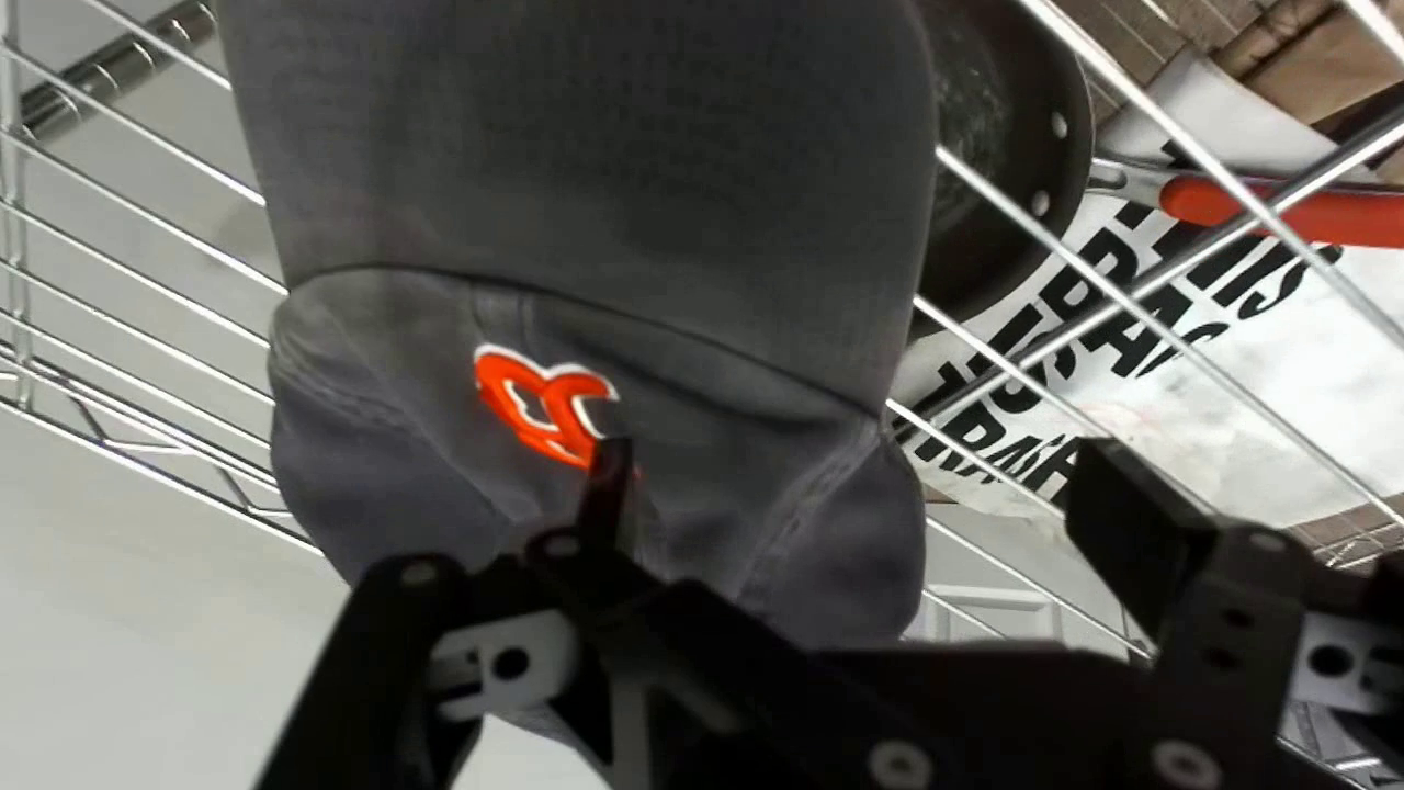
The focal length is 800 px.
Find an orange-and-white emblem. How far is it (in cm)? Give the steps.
Location: (548, 399)
Edge pixels: (475, 376), (591, 423)
Apparent span = sqrt((591 - 475)^2 + (423 - 376)^2) = 125 px
Real span ≈ 2.7 cm
Depth = focal length * real span / apparent span = 800 * 2.7 / 125 = 17.3 cm
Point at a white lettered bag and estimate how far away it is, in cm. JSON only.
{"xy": [1185, 340], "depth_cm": 47.3}
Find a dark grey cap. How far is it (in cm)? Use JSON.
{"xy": [592, 165], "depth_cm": 14.2}
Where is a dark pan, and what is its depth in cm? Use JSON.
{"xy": [998, 132], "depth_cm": 46.4}
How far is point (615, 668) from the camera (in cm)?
9.6
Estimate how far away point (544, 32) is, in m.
0.132
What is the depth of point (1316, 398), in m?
0.507
